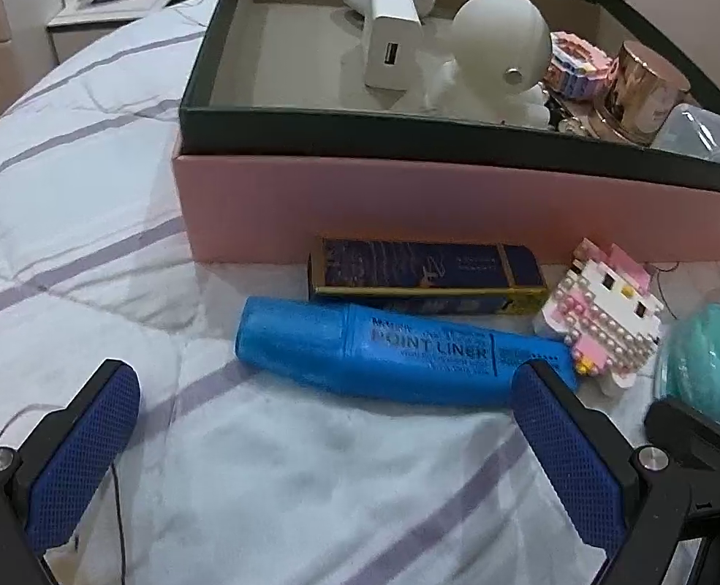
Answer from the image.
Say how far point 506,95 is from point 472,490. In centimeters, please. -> The distance is about 14.5 cm.
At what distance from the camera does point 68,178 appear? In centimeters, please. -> 14.7 cm.
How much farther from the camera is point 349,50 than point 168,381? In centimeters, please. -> I'd say 10.8 cm.
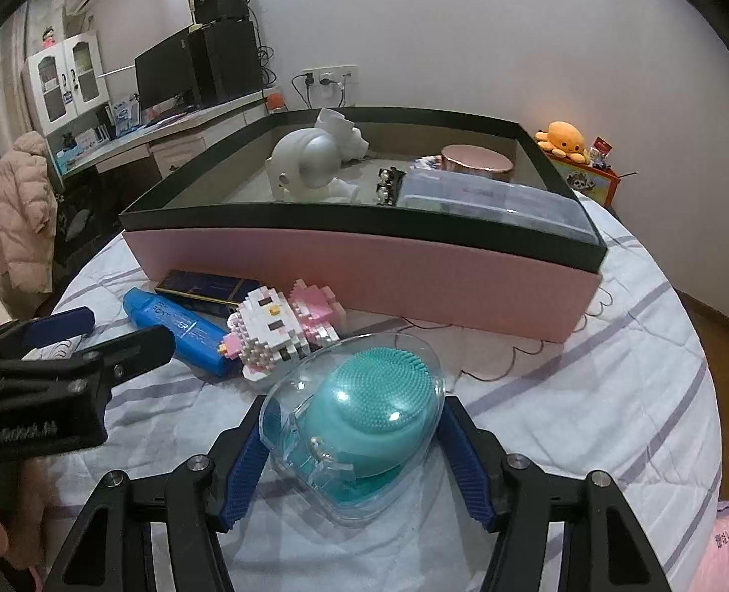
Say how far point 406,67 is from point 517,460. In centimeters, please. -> The distance is about 132.2 cm.
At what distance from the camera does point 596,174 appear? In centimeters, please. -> 81.0 cm.
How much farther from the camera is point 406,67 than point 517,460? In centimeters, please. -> I'd say 90.5 cm.
